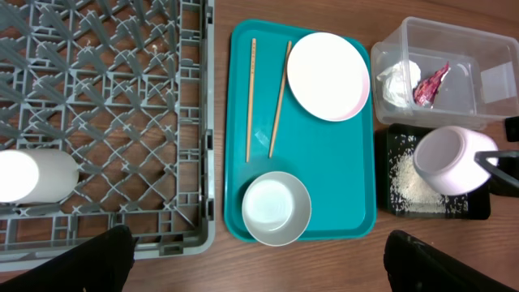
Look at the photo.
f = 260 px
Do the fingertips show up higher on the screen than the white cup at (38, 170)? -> No.
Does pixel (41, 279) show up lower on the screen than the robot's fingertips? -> Yes.
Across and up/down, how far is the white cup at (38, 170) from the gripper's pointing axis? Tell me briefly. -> The gripper should go 10.0 in left and 3.3 in down.
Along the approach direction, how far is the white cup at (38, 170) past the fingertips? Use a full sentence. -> Along the gripper's pointing direction, the white cup at (38, 170) lies ahead of the fingertips by 7.2 in.
